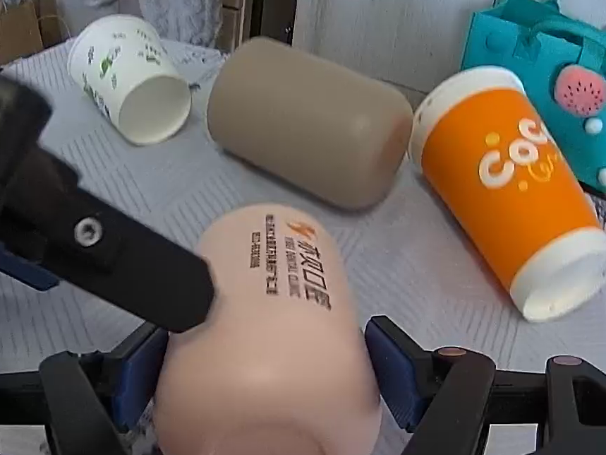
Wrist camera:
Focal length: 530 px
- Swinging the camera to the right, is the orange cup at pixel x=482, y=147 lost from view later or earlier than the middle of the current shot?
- later
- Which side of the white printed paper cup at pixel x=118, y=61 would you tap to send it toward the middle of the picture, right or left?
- left
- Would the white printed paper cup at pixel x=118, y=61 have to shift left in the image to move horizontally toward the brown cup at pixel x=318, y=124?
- no
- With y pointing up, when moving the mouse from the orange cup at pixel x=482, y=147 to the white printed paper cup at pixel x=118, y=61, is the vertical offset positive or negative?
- positive
